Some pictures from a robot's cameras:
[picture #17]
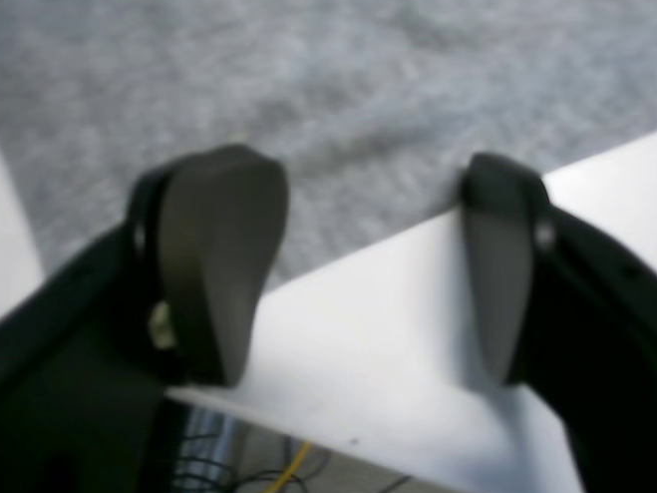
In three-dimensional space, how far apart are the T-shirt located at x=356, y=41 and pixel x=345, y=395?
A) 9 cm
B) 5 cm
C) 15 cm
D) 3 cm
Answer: A)
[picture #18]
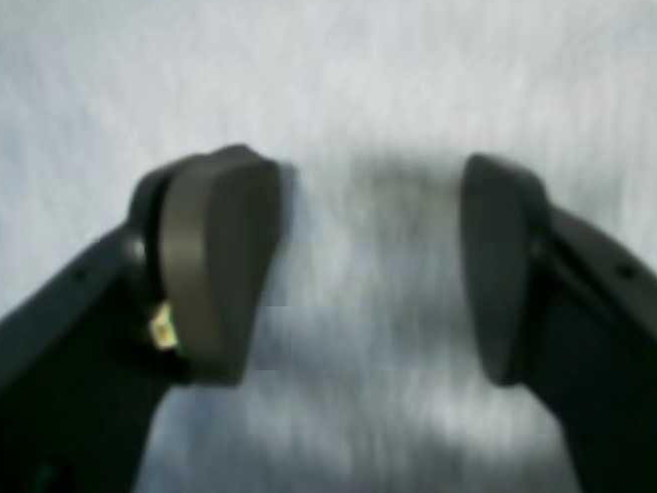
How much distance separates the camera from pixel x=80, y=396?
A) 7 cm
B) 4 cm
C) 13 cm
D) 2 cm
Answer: A)
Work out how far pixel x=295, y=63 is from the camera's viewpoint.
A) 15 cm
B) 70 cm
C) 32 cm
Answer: A)
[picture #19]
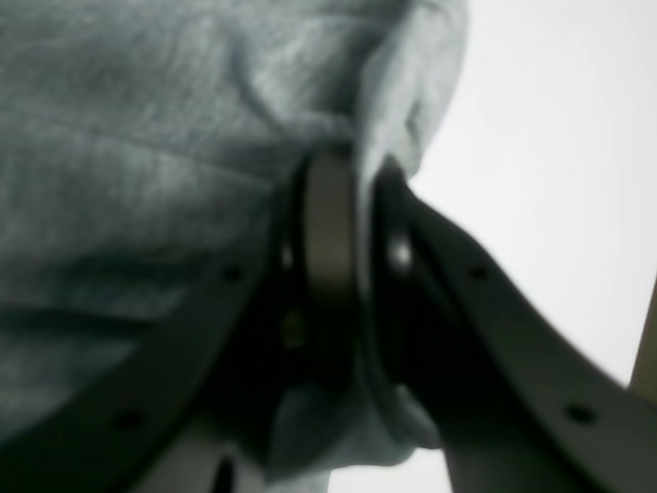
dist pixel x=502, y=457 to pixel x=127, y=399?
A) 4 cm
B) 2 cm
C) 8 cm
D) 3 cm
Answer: A)
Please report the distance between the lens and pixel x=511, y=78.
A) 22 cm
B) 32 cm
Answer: A)
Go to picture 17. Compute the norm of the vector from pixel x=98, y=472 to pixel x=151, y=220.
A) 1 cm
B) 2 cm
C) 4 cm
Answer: C)
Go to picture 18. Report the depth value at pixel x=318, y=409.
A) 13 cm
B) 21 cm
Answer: A)
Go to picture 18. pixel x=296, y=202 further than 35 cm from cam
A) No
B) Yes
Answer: A)
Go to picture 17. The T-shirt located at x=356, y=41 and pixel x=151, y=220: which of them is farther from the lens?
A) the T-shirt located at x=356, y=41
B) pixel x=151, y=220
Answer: A)
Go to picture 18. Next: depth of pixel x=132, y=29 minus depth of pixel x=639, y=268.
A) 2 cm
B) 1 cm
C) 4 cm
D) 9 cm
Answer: D)
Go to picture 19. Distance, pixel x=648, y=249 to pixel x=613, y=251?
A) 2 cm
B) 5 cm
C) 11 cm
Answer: A)
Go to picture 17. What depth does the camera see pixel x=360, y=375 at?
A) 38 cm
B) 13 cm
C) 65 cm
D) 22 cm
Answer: B)
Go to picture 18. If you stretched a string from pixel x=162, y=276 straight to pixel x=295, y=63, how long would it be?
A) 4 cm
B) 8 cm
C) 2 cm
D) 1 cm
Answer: B)
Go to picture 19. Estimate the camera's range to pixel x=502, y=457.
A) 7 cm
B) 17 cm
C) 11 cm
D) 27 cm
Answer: A)
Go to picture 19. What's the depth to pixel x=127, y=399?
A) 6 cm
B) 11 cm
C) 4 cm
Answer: A)
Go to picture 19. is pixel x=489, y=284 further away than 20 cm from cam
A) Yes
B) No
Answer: B)
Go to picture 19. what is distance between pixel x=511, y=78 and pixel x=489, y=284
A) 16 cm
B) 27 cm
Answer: A)
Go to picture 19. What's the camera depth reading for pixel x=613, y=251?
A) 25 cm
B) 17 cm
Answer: A)
